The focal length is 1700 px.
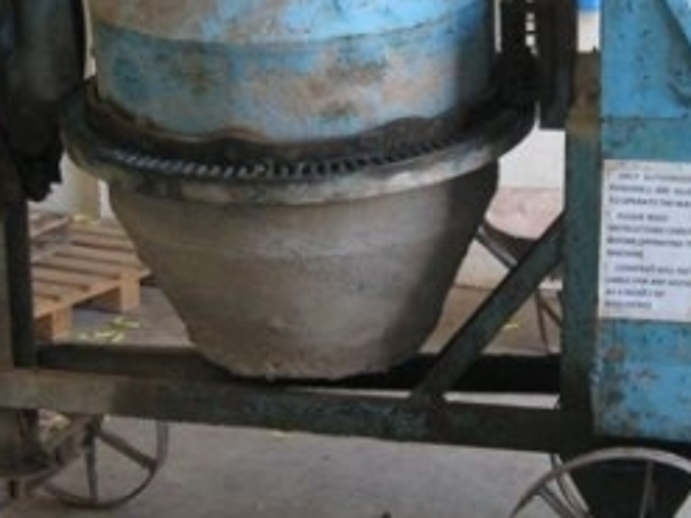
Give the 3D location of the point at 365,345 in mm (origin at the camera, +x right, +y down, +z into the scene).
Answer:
(41, 178, 3508)

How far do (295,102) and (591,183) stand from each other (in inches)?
22.6

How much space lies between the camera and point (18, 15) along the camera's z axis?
3567mm

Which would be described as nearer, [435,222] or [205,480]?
[435,222]

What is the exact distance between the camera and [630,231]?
3086 mm

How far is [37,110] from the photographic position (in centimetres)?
363

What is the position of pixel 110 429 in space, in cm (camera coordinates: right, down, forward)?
(-61, 44, 452)

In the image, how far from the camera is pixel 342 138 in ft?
10.5

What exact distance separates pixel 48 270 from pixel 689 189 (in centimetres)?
294

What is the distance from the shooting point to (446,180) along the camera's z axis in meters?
3.30

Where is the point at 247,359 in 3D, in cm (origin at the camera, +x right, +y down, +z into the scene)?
(-20, 21, 353)

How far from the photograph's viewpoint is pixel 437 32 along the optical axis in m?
3.23

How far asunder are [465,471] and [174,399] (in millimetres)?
1073

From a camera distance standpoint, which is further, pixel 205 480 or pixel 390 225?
pixel 205 480

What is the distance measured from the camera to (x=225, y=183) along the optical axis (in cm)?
317

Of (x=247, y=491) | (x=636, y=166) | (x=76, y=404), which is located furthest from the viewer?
(x=247, y=491)

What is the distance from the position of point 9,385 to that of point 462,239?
3.35 ft

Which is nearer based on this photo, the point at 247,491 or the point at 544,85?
the point at 544,85

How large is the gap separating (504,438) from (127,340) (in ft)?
7.05

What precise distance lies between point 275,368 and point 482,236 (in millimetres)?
865

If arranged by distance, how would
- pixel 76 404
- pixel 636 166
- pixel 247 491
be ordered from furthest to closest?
pixel 247 491 > pixel 76 404 > pixel 636 166

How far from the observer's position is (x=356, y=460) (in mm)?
4466

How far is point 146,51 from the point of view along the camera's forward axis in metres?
3.24
